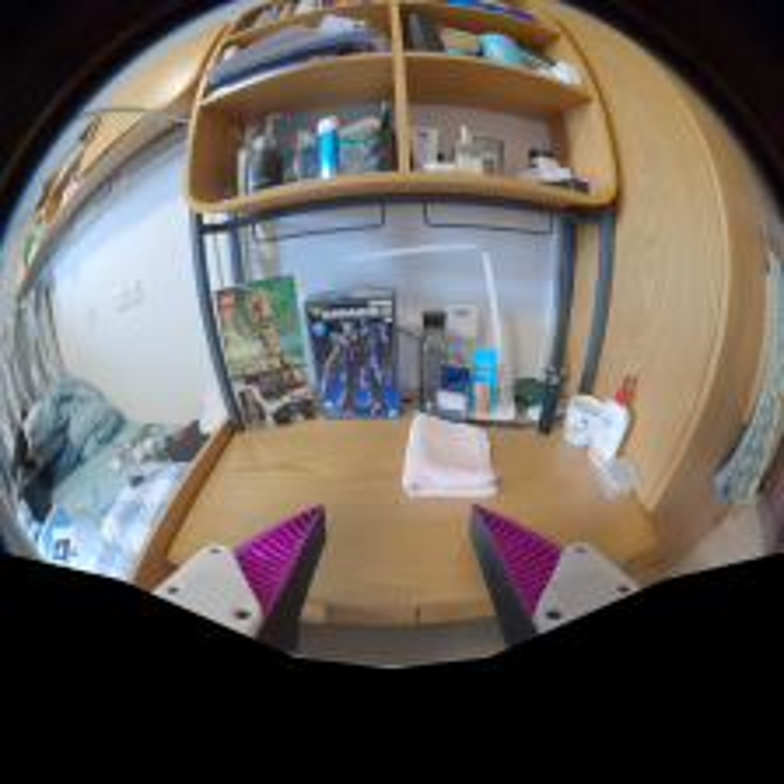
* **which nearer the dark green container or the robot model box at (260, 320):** robot model box
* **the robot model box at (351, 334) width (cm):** 18
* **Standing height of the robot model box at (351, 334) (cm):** 31
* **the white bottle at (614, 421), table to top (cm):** 18
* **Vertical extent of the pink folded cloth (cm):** 6
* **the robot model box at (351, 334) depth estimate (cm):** 65
